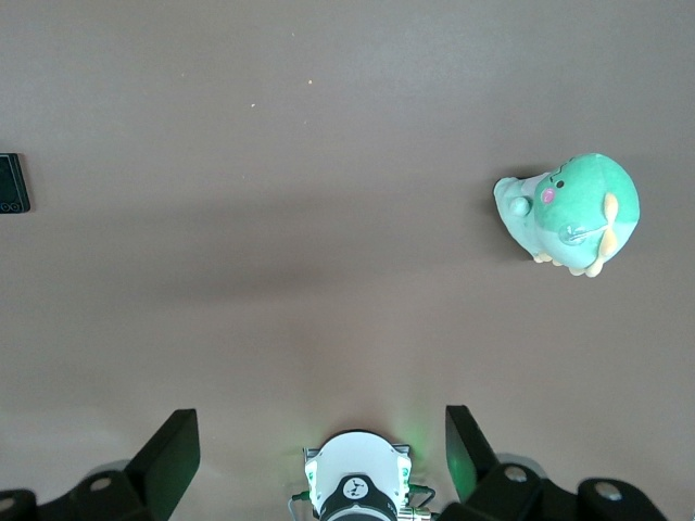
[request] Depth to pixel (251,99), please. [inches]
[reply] Close to 22.0 in.
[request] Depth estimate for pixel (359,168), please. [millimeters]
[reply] It's about 587 mm away.
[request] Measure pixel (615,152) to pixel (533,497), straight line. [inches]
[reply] Looks like 24.1 in.
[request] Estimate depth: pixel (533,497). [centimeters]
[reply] That's 9.6 cm.
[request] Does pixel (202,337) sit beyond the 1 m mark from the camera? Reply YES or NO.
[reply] NO
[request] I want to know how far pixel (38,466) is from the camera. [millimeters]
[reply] About 772 mm.
